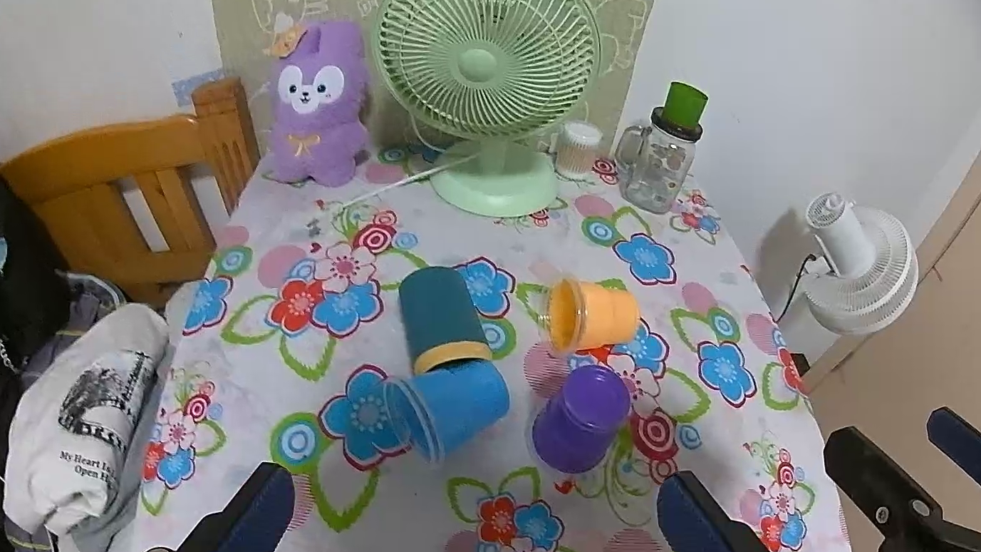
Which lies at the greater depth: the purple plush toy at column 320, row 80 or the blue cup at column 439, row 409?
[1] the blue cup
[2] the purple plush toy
2
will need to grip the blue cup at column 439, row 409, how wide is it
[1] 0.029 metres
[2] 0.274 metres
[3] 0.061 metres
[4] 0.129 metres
3
